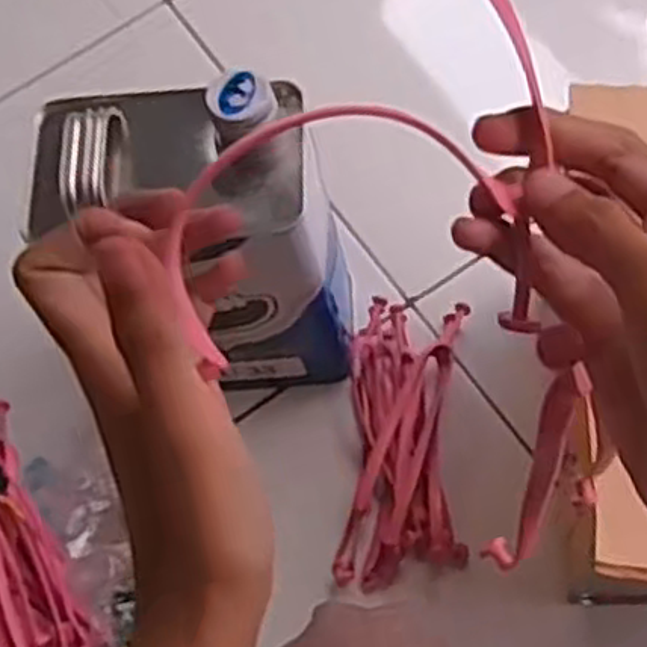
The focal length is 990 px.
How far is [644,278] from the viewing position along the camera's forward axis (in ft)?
0.78

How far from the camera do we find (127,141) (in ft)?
2.05

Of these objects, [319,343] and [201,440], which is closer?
[201,440]

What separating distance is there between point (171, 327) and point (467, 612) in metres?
0.51

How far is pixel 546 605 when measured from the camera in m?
0.67

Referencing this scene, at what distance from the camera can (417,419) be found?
0.72 metres

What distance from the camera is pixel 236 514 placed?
0.26m

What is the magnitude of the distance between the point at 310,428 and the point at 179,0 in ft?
1.46

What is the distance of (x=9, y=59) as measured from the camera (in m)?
0.94

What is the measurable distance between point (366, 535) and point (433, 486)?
6.0 cm

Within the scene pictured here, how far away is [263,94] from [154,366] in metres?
0.36

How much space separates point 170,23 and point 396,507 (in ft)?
1.63

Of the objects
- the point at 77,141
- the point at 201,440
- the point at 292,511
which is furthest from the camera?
the point at 292,511

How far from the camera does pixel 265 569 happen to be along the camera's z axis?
261mm

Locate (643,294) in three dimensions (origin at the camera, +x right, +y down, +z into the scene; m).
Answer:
(0.078, -0.007, 0.238)

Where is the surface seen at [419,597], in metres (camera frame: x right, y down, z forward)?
(0.068, 0.195, 0.690)

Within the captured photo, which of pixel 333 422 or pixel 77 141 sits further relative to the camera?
pixel 333 422

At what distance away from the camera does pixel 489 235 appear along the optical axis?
0.27m

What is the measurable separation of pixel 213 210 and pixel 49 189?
0.32 meters

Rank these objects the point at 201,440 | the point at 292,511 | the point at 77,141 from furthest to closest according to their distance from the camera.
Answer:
the point at 292,511
the point at 77,141
the point at 201,440

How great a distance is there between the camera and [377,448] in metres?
0.72

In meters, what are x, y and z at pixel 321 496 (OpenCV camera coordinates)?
(-0.001, 0.130, 0.733)
